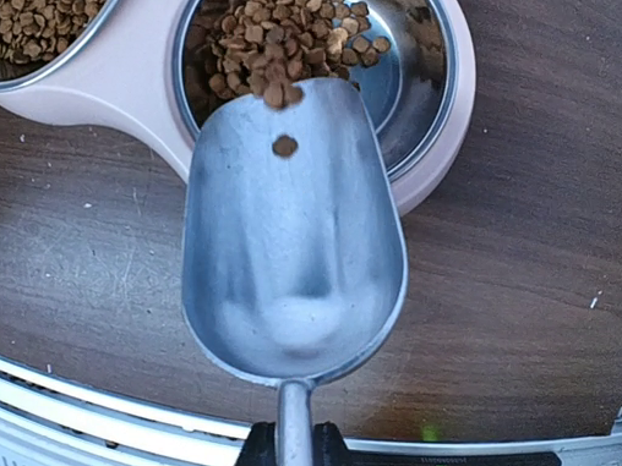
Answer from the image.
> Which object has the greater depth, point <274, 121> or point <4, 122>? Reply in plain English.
Comparing point <4, 122> and point <274, 121>, the more distant object is point <4, 122>.
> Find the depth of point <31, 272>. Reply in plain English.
The range from the camera to point <31, 272> is 22.1 centimeters.
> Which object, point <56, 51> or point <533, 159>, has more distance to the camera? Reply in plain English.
Seen from the camera, of point <56, 51> and point <533, 159> the further one is point <533, 159>.
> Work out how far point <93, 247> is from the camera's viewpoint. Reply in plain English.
Point <93, 247> has a depth from the camera of 21.8 centimeters.
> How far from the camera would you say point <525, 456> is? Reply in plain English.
In camera coordinates, point <525, 456> has a depth of 24.0 centimeters.
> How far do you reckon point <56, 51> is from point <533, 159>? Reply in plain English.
The straight-line distance between point <56, 51> and point <533, 159> is 26.5 centimeters.
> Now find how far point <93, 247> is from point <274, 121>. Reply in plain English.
The estimated distance from point <93, 247> to point <274, 121> is 14.8 centimeters.
